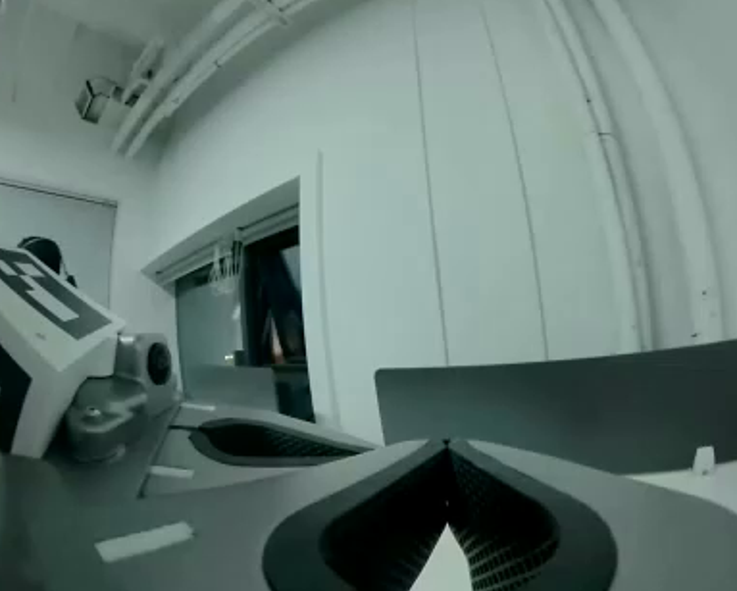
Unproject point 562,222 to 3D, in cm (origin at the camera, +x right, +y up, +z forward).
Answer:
(53.7, 21.0, 67.8)

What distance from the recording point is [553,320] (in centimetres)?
69.0

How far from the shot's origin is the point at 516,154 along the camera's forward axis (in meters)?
0.759

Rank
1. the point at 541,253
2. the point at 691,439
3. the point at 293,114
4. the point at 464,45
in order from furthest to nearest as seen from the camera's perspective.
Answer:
the point at 293,114
the point at 464,45
the point at 541,253
the point at 691,439

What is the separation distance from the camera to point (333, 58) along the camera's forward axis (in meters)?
1.273

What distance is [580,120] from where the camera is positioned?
0.599 metres

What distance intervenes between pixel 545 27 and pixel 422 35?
1.752 feet

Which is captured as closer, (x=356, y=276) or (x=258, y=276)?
(x=356, y=276)

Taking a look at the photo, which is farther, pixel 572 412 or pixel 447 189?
pixel 447 189

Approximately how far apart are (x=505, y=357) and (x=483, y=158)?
0.631 meters

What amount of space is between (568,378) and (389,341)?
0.619m

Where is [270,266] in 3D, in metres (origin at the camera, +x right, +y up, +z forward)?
(-0.571, 0.163, 1.715)

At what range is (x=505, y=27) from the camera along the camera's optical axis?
77.7 centimetres

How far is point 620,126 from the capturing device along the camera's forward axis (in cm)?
56.4

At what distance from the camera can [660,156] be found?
49.0 centimetres

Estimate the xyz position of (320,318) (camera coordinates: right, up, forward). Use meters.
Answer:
(-0.180, -0.086, 1.108)

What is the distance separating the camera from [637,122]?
530 millimetres

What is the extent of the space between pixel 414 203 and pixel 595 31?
92.8cm

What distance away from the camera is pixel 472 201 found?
840mm

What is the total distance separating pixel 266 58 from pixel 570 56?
1883mm

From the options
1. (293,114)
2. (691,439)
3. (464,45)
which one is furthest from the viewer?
(293,114)

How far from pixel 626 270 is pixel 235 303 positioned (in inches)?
79.12

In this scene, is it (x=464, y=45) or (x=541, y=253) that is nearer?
(x=541, y=253)
